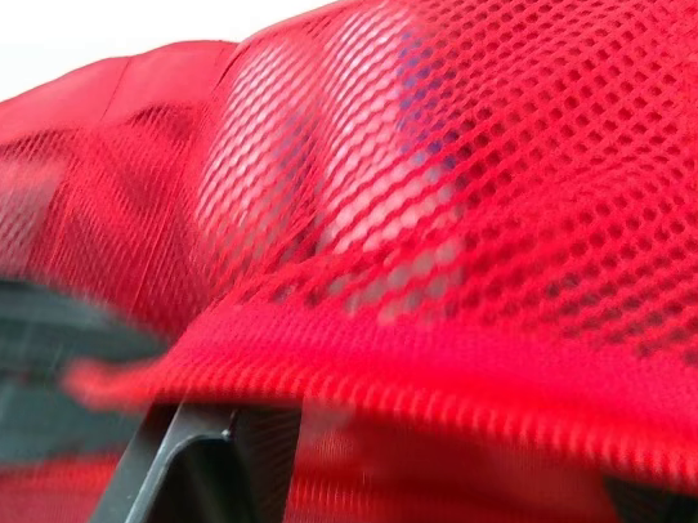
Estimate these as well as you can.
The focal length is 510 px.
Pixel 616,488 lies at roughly 6 centimetres from the camera.
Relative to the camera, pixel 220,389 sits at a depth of 6 centimetres.
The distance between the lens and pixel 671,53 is 8 centimetres.
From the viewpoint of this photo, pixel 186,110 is 12 centimetres away.
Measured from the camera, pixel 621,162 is 7 centimetres away.
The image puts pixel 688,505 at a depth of 6 centimetres.
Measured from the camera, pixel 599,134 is 7 centimetres away.
